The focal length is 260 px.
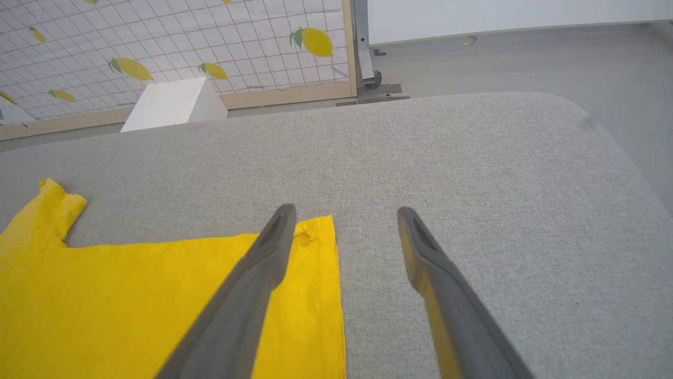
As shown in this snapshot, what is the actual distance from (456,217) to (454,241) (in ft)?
0.08

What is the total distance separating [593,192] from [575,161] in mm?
42

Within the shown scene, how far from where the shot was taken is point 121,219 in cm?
29.5

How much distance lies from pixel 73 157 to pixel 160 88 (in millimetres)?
591

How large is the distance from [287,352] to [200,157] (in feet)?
0.86

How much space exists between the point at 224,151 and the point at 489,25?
1.03 meters

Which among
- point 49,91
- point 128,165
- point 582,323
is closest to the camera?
point 582,323

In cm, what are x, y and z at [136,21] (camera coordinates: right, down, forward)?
(-56.0, -46.8, 69.9)

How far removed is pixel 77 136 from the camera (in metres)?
1.03

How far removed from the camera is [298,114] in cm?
38.5

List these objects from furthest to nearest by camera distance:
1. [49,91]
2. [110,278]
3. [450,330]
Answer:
[49,91], [110,278], [450,330]

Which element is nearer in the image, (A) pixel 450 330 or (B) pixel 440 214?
(A) pixel 450 330

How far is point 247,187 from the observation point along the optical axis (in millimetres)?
298

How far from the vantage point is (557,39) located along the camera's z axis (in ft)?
3.12

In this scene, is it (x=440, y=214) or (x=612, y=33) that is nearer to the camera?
(x=440, y=214)

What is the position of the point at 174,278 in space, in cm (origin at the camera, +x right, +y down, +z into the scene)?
(-15.4, 8.6, 24.4)

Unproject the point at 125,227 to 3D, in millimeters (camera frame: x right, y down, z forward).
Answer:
(-240, 44, 288)

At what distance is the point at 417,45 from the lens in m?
1.04

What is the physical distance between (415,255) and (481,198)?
0.21 meters

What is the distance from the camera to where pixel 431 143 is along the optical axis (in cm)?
30.6

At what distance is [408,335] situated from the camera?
20.0 cm

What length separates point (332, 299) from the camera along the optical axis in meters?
0.22
